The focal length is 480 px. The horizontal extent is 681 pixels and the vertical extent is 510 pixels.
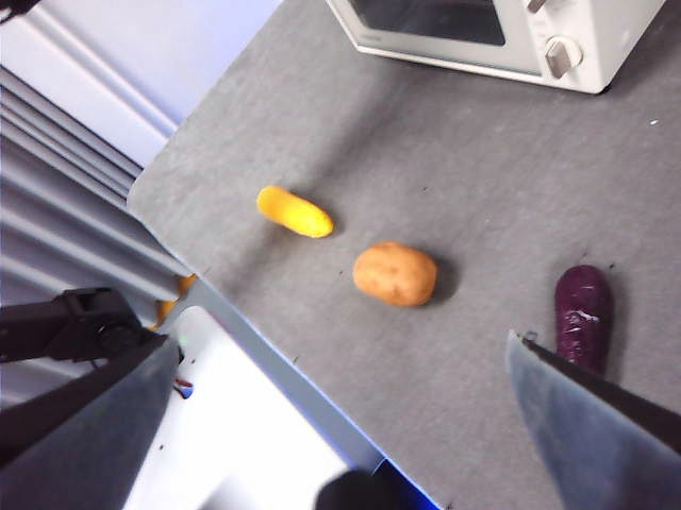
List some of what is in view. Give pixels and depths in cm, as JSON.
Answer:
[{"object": "eggplant", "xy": [584, 311], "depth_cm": 37.9}]

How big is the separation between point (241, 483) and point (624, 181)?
0.491 metres

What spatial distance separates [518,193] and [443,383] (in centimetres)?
21.0

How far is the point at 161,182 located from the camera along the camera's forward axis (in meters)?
0.848

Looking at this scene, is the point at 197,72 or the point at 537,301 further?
the point at 197,72

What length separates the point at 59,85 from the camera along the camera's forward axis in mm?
1296

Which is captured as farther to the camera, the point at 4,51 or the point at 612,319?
the point at 4,51

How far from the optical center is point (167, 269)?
1.808 m

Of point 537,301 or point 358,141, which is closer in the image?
point 537,301

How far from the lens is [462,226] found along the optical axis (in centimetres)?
51.5

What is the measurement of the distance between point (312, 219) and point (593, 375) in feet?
1.656

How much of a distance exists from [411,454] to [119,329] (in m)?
0.543

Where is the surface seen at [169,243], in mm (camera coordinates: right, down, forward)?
(-282, -15, 755)

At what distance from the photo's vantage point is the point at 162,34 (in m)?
1.385

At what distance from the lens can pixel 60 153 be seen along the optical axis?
1.396 m

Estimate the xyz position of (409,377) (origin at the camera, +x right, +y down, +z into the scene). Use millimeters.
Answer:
(59, 122, 468)

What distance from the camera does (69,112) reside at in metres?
1.355

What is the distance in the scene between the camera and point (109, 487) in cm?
5.2
